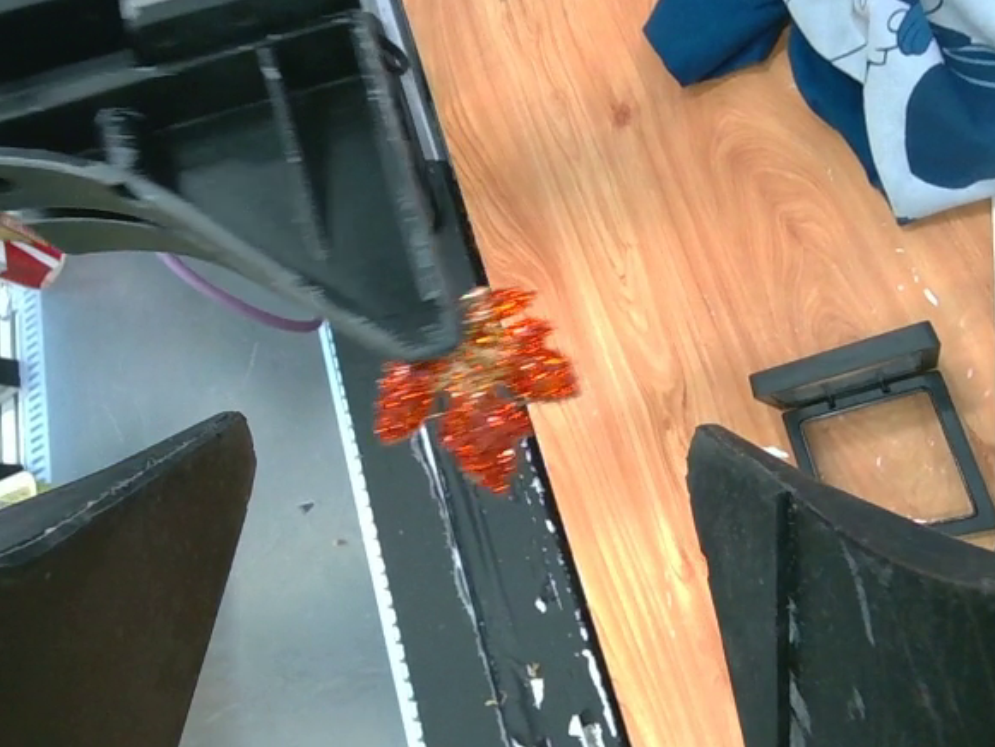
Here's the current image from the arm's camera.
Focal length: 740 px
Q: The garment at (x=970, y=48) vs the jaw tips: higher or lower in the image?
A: higher
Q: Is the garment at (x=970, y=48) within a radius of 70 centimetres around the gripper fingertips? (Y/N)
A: Y
